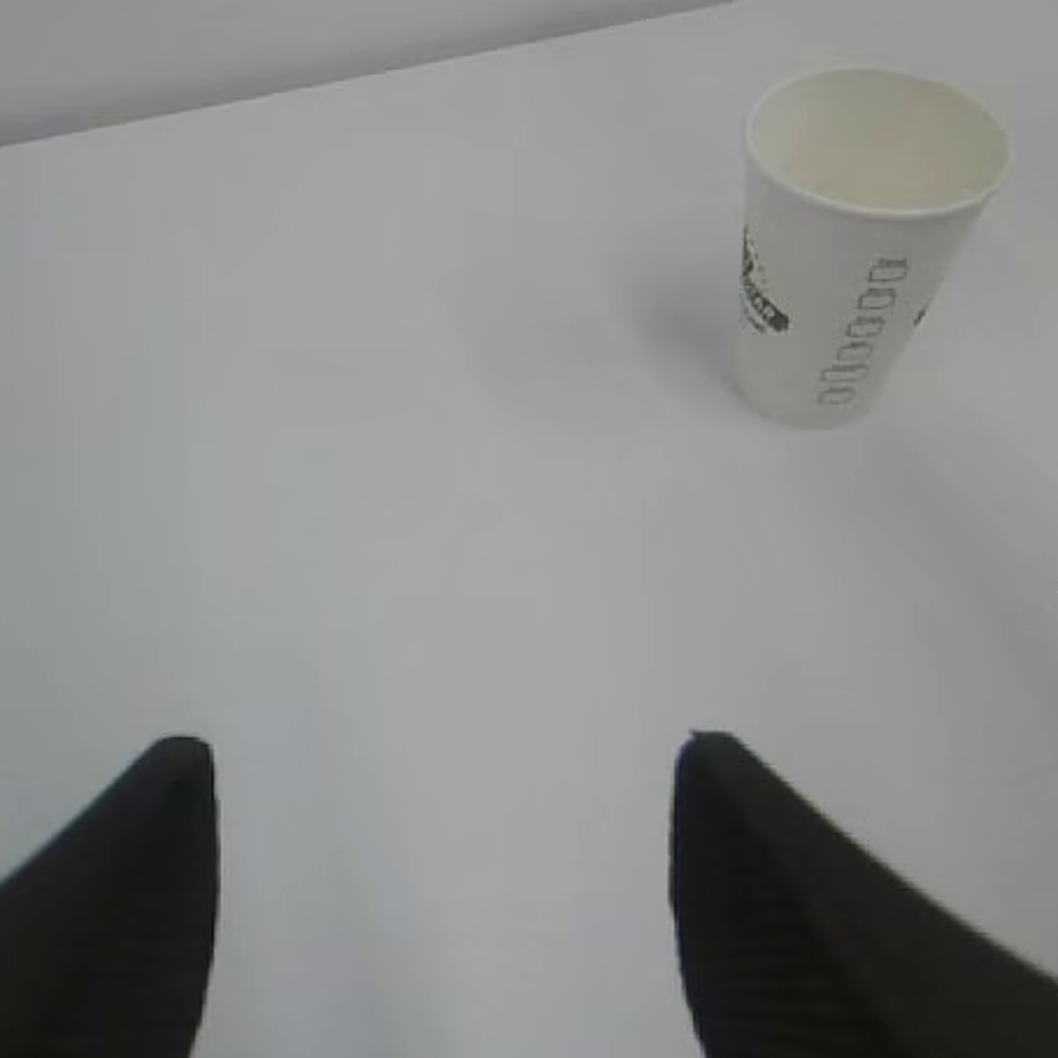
The z-distance from the camera to the bare white table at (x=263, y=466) is 47 centimetres.
The physical width of the cup comes out to 8 centimetres.
A straight line from the bare white table to the cup at (x=859, y=245) would be 24 centimetres long.
The cup is at a depth of 38 centimetres.
